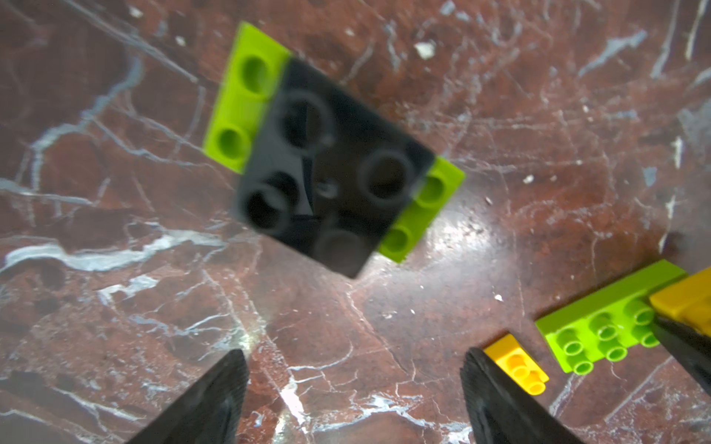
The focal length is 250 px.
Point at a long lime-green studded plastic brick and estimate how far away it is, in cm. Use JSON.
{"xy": [591, 332], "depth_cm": 12.5}
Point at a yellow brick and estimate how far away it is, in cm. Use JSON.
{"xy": [507, 353], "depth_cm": 13.3}
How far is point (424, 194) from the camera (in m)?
0.067
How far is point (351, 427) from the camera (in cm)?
17.4
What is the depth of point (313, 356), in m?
0.149
